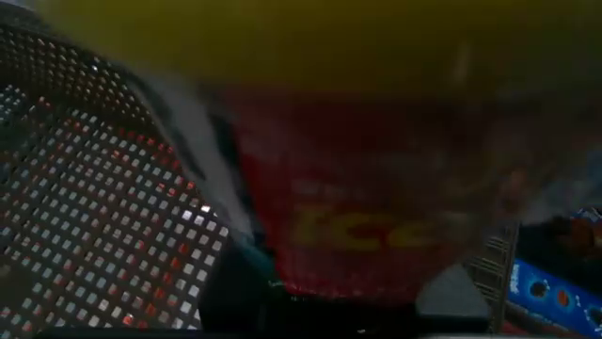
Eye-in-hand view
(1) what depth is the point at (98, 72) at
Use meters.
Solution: roughly 0.244 metres
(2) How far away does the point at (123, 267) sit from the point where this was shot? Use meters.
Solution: roughly 0.227 metres
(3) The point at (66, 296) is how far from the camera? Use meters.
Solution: roughly 0.223 metres
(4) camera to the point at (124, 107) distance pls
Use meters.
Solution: roughly 0.263 metres
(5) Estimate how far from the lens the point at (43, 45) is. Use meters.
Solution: roughly 0.242 metres
